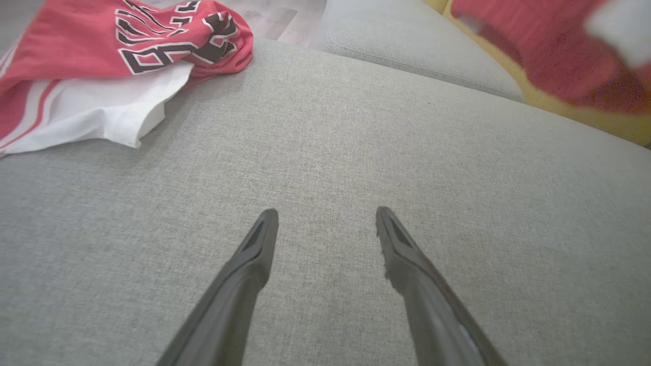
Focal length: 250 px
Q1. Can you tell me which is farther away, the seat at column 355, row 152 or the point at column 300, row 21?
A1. The point at column 300, row 21

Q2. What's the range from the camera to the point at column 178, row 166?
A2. 17.3 centimetres

